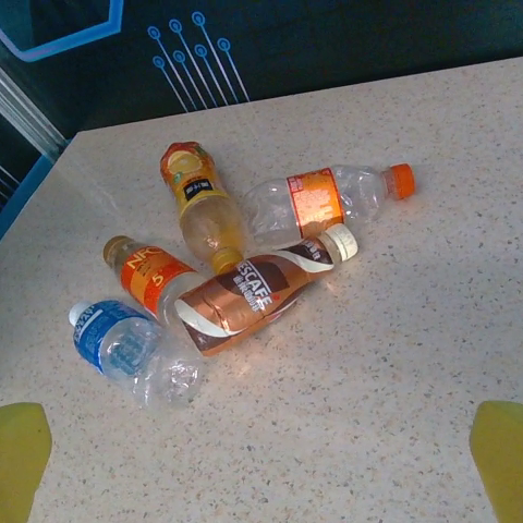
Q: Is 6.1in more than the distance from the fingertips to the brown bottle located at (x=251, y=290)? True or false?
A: false
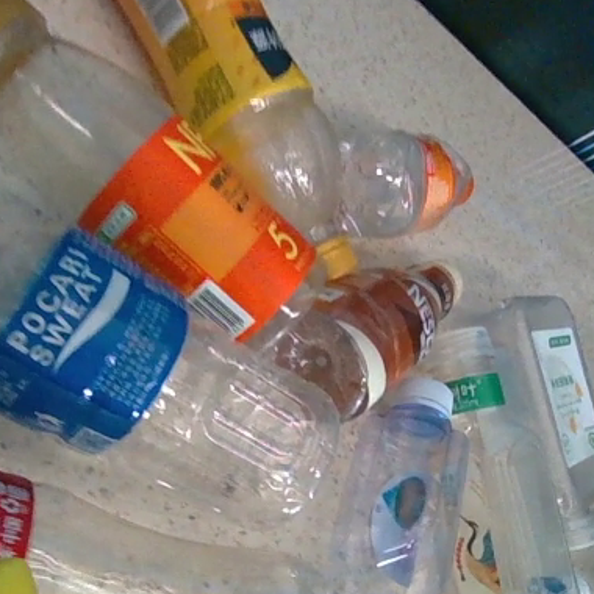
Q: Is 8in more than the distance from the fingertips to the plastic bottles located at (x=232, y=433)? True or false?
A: true
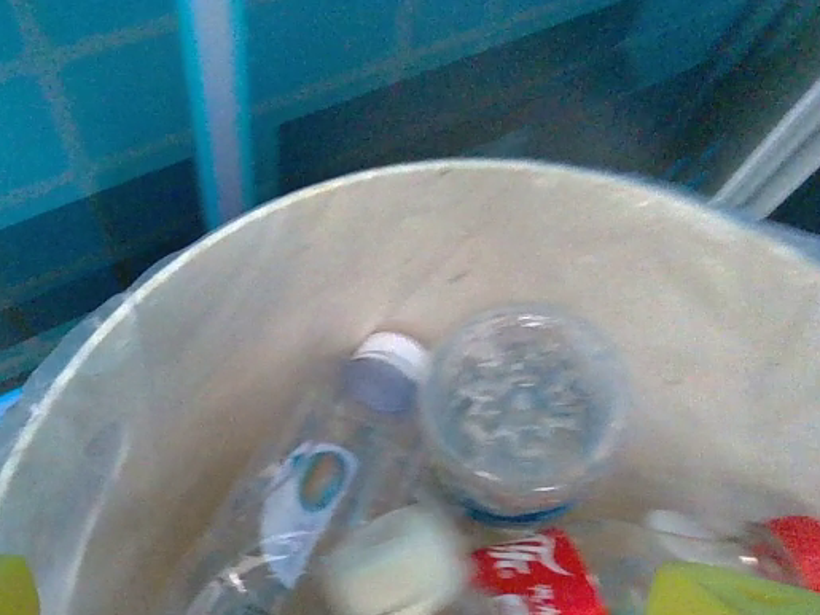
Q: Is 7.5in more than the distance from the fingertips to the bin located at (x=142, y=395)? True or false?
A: true
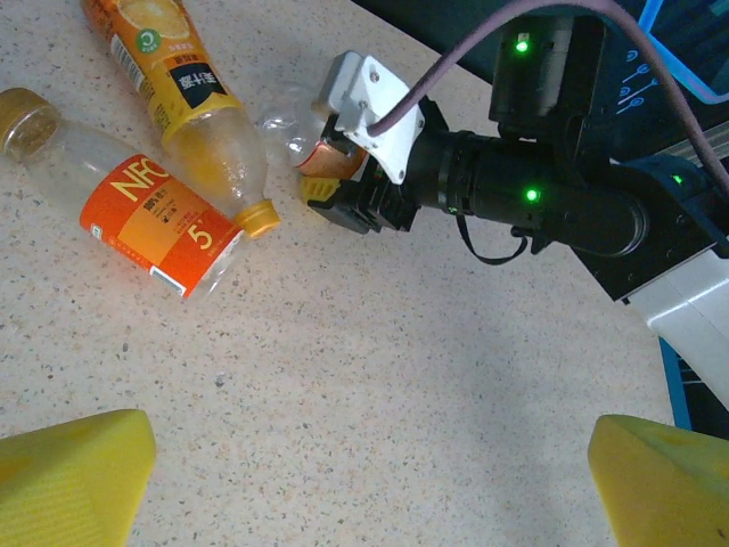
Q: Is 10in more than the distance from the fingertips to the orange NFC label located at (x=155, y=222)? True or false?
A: true
